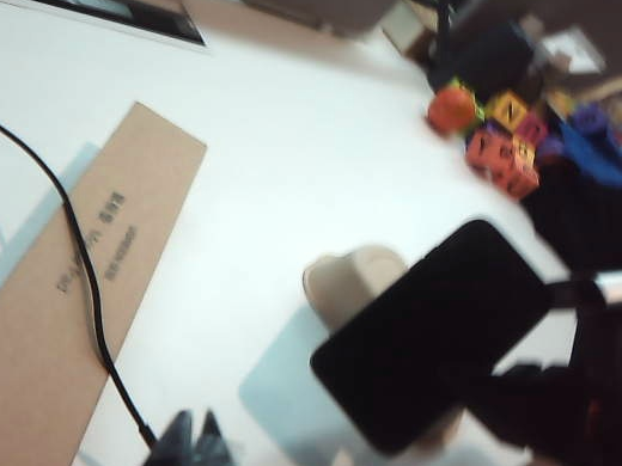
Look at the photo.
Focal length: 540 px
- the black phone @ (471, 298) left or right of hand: right
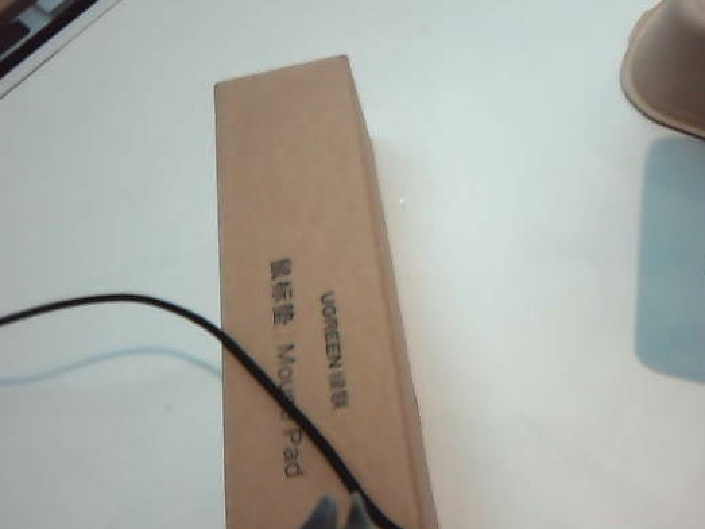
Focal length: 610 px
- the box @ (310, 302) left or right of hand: left
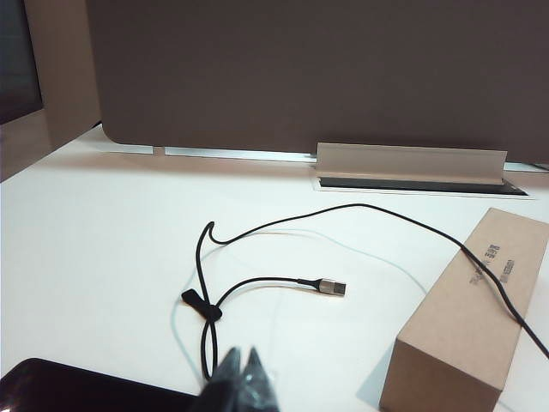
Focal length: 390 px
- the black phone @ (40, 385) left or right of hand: left
